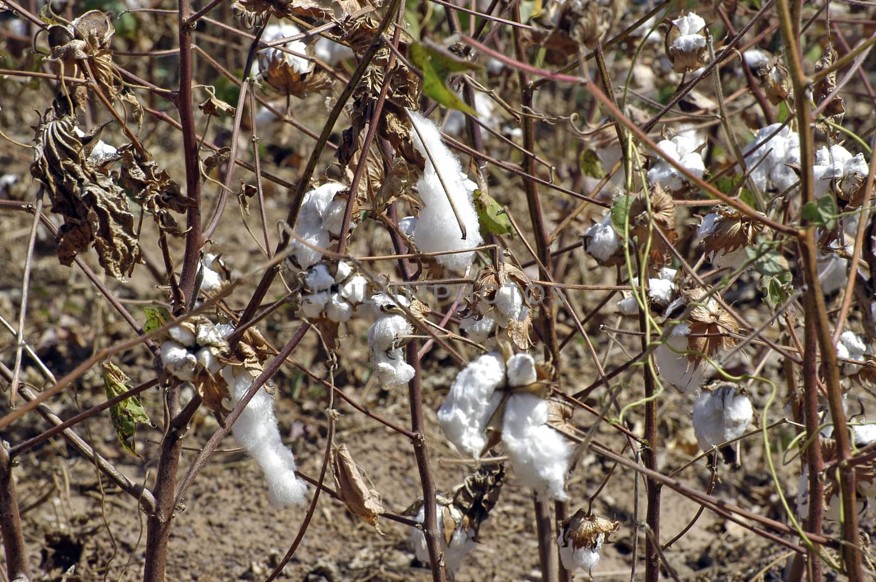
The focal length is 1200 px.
Measured end to end, the open cotton boll at (438, 202) is approximately 9.8 centimeters.
The actual length of the green leaf at (125, 408) is close to 6.1 centimeters.
The distance from the camera to the open cotton boll at (438, 202) is 72.3 centimeters.
The camera sees the green leaf at (125, 408) at a depth of 74.3 centimeters.
